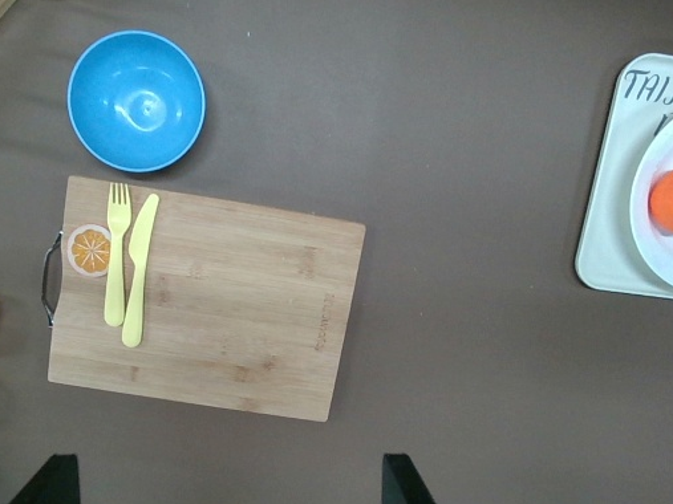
gripper line to the wooden cutting board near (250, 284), vertical (wrist cam) = Up: 1 centimetre
Wrist camera up/down from the gripper's centerline toward the yellow knife = Up
gripper advance needed to reach the yellow knife = 41 centimetres
the yellow knife sideways distance from gripper = Left: 13 centimetres
end effector to the orange near (88, 251) axial = 41 centimetres
the wooden cutting board z-depth = 58 centimetres
